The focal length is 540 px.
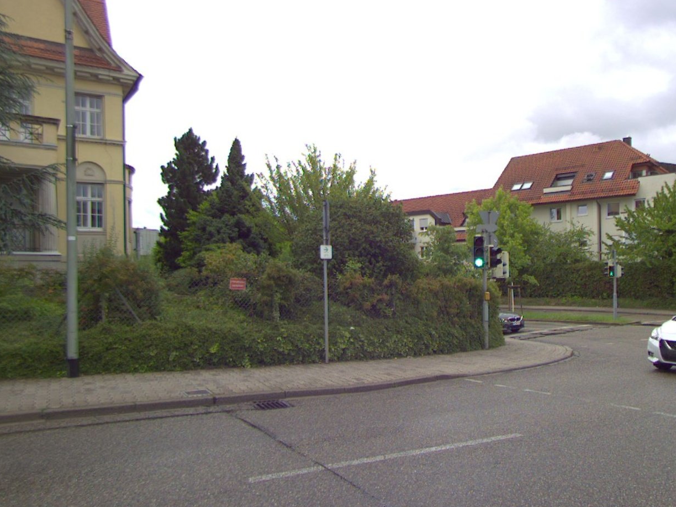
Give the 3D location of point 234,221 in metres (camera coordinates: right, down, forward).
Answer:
(-3.65, -1.08, 19.78)

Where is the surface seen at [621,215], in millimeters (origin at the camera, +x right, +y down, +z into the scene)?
(20341, -2618, 38004)

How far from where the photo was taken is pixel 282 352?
33.4 feet

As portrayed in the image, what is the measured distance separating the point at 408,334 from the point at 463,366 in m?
1.99

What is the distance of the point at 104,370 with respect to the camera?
861 centimetres

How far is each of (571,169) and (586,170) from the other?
1.80m

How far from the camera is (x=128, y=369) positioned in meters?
8.82

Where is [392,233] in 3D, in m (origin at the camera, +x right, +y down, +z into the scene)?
(1.33, -0.45, 13.08)

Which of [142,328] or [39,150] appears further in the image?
[39,150]

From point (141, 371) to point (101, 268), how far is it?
1710 mm

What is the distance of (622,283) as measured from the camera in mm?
37277

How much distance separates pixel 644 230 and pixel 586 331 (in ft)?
59.1

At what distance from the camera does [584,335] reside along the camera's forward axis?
19.0 metres

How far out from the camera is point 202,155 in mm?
23992

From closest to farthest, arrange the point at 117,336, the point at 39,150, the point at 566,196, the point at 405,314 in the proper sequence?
the point at 117,336
the point at 405,314
the point at 39,150
the point at 566,196

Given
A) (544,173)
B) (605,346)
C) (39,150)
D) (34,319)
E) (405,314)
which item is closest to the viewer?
(34,319)

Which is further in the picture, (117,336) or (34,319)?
(34,319)

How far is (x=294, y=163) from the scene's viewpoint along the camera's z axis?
16.7 metres

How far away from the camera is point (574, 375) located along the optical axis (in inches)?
365

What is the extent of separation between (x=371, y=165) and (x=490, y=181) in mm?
40063

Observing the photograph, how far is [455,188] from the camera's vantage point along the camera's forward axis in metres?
62.3

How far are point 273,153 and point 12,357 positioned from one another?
35.0 ft

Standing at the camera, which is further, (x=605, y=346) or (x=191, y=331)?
(x=605, y=346)
